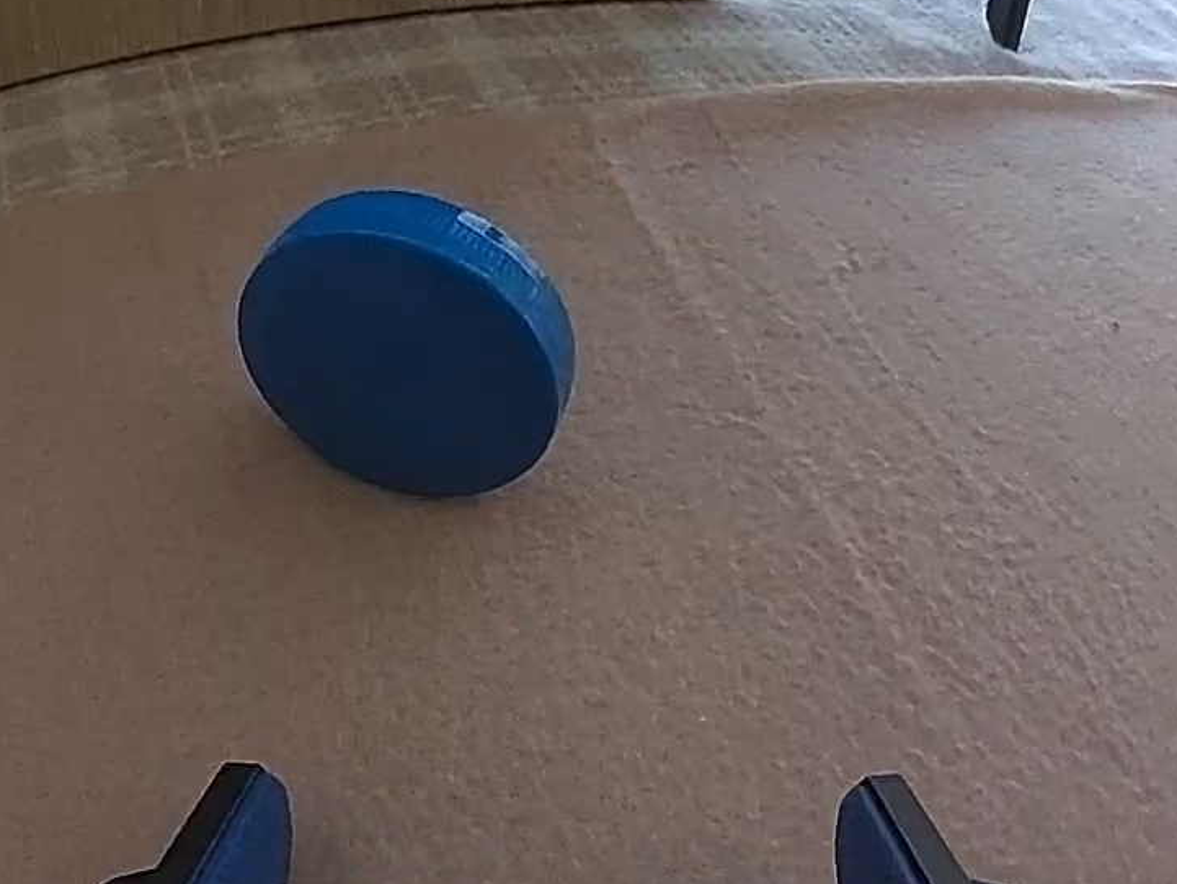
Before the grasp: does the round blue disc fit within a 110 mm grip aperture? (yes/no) Yes
